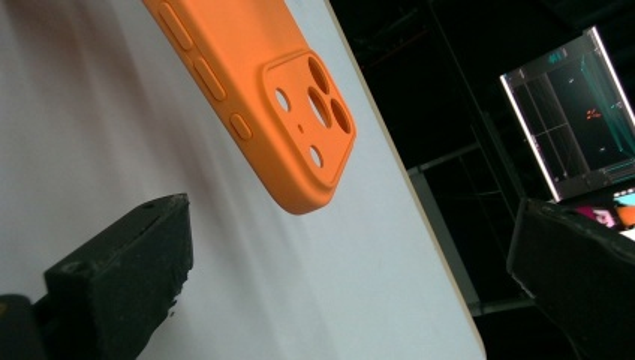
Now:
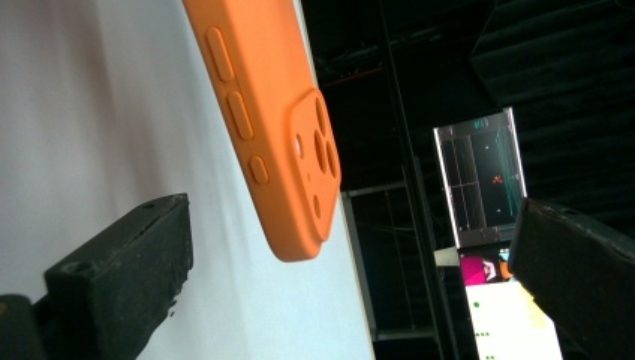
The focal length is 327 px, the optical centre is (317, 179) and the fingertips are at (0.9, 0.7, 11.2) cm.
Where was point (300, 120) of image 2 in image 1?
[282, 76]
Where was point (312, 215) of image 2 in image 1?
[307, 163]
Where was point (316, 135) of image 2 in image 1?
[313, 92]
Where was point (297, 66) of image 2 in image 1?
[278, 29]
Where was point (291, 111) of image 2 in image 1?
[265, 67]
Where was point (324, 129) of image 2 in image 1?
[326, 87]
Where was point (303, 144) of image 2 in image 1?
[289, 98]
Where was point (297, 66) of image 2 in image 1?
[278, 29]
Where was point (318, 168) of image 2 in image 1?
[318, 122]
